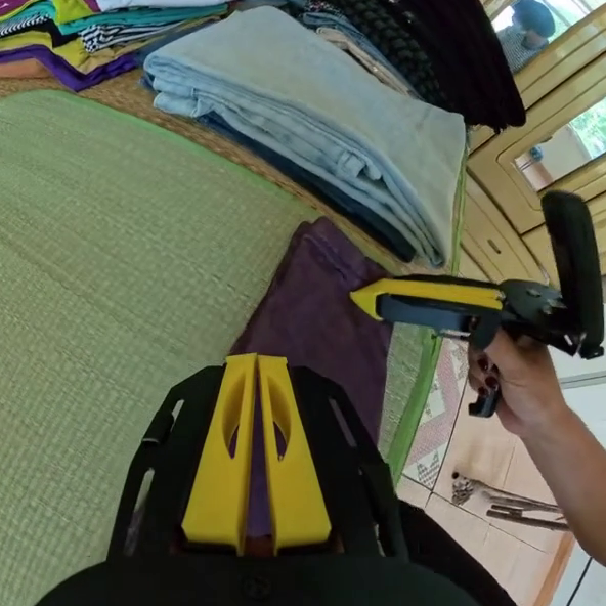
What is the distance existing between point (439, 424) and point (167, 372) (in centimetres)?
146.1

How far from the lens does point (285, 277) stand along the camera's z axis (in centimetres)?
33.8

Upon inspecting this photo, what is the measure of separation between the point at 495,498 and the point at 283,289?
1.93 m

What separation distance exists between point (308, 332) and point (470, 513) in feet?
5.86

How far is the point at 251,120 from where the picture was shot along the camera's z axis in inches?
13.92

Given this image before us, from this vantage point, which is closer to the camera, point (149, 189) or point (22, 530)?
point (22, 530)

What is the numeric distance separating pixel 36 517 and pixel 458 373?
1790mm

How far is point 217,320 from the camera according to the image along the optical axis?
1.004ft

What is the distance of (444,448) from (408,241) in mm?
1337

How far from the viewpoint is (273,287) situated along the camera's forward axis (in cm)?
33.4

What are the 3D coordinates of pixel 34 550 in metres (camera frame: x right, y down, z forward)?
(-0.277, 0.241, 0.130)

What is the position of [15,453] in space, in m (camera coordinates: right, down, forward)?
(-0.291, 0.136, 0.166)

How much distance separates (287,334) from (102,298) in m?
0.21

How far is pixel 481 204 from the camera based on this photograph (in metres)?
1.36

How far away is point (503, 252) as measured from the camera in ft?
4.87

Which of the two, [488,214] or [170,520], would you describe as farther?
[488,214]

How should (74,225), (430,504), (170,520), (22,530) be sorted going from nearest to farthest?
(170,520) < (22,530) < (74,225) < (430,504)

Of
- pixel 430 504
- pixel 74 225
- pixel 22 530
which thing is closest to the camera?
pixel 22 530

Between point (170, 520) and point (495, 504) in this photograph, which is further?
point (495, 504)

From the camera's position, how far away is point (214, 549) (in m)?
0.05

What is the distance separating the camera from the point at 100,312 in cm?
25.7

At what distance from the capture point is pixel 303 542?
52mm

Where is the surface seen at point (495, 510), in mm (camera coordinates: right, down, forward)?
(1265, 1154, 1250)
